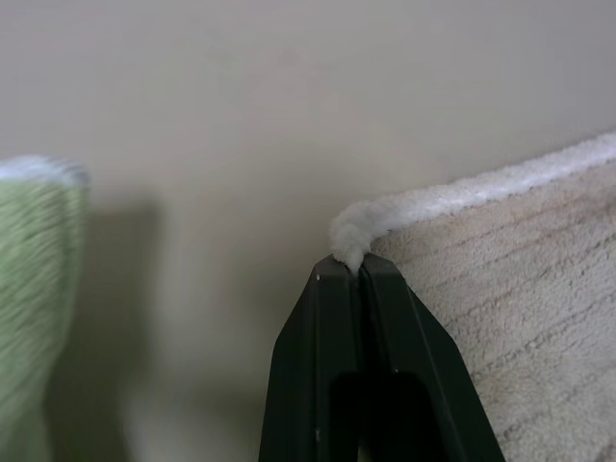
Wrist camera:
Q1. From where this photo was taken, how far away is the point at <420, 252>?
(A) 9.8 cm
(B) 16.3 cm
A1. A

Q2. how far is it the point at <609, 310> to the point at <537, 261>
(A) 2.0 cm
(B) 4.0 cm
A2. A

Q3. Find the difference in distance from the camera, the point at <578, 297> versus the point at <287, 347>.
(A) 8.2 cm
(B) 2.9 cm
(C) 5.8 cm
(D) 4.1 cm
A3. B

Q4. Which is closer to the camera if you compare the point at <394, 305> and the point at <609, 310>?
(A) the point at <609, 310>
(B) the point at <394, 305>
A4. B

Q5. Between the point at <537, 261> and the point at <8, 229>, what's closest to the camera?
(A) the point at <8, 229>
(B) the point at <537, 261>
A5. A

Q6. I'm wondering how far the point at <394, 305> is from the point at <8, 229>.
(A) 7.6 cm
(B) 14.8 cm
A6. A

